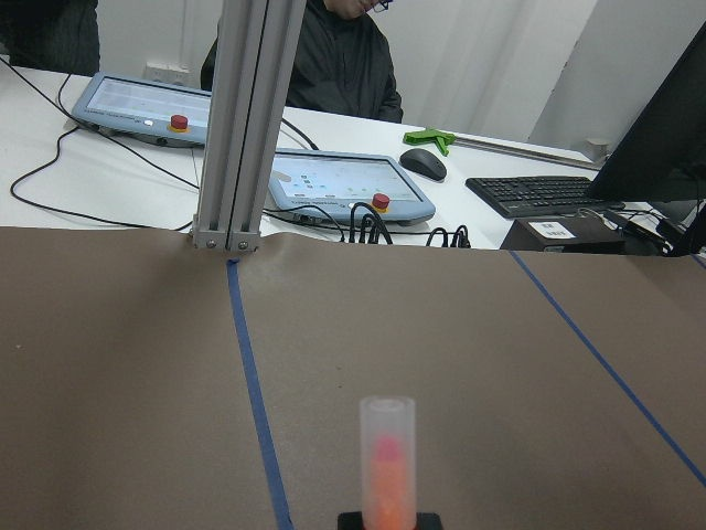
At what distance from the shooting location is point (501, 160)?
1329 mm

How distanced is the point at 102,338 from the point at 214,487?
15.9 cm

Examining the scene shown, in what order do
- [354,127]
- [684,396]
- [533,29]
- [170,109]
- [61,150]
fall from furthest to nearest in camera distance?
[533,29]
[354,127]
[170,109]
[61,150]
[684,396]

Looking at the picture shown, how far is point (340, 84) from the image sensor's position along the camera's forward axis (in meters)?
1.447

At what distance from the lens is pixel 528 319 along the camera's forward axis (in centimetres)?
60.5

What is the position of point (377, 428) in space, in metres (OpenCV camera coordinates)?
(0.007, 0.047, 0.149)

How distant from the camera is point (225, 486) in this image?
1.138 feet

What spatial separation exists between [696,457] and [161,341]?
1.692 feet

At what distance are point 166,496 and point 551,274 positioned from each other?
1.843 ft

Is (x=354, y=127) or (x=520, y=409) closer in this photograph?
(x=520, y=409)

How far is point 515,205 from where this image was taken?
1.078 meters

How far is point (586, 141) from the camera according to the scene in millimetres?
2276

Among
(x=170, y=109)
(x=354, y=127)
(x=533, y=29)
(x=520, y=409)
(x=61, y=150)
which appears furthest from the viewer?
(x=533, y=29)

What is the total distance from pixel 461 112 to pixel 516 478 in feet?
7.730

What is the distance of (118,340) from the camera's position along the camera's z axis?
41.7 cm

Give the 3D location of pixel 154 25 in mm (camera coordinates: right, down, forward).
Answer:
(-811, -988, 2092)

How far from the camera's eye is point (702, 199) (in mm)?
1067

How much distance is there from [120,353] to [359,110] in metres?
1.202

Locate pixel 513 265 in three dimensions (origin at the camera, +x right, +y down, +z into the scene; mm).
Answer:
(218, -2, 697)

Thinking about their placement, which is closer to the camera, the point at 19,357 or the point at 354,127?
the point at 19,357

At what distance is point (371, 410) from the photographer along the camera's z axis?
0.151 meters

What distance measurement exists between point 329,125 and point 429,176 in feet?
0.891
